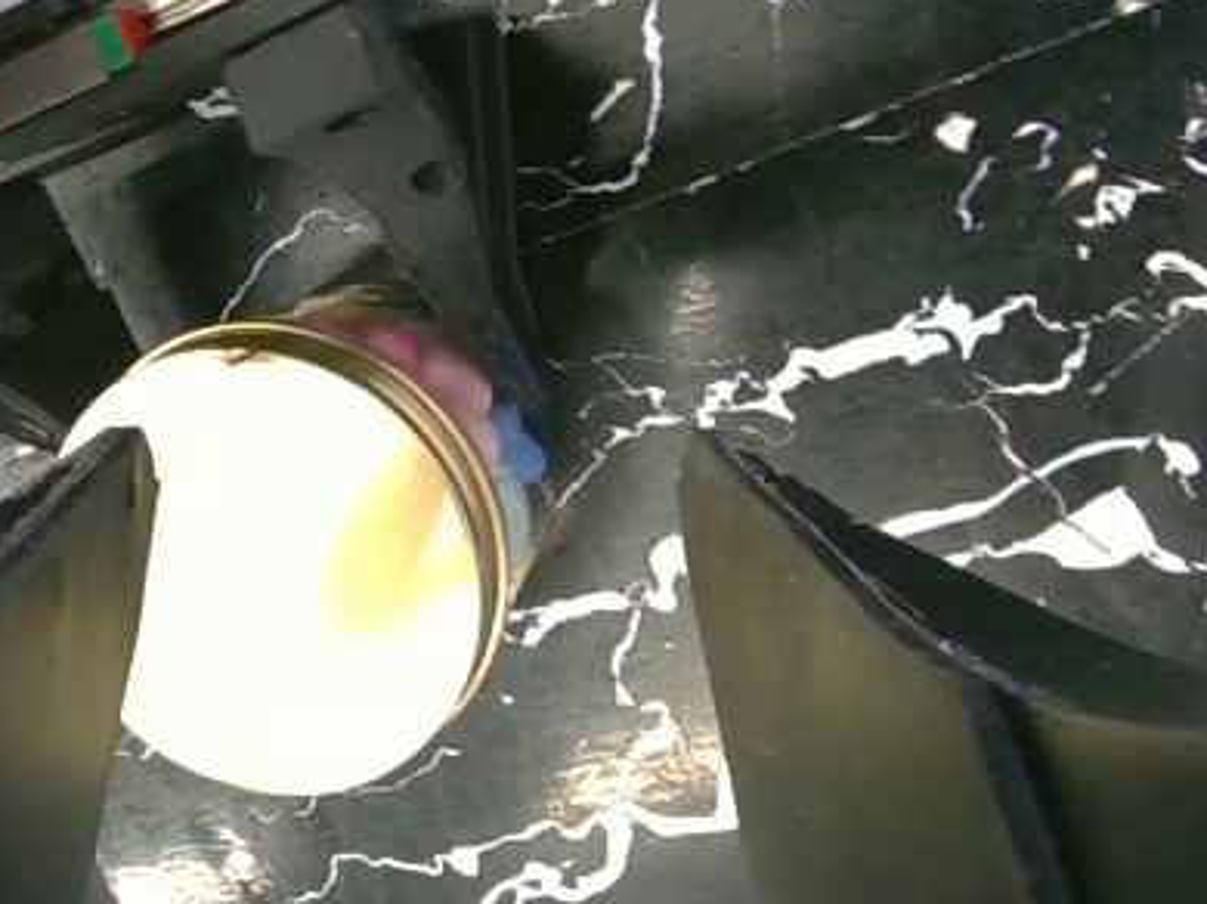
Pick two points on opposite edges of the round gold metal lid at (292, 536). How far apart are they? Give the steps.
Actual span ≈ 8.1 cm
Endpoints: (247, 330), (347, 786)
Span in pixels = sqrt((347 - 247)^2 + (786 - 330)^2) = 467 px
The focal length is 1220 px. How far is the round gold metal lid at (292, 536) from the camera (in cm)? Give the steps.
Depth = focal length * actual span / span in pixels = 1220 * 8.1 / 467 = 21.2 cm
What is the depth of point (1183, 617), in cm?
22.4
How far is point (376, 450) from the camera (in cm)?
19.9
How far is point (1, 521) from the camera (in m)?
0.113
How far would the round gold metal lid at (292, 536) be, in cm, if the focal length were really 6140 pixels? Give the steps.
Depth = focal length * actual span / span in pixels = 6140 * 8.1 / 467 = 106.5 cm
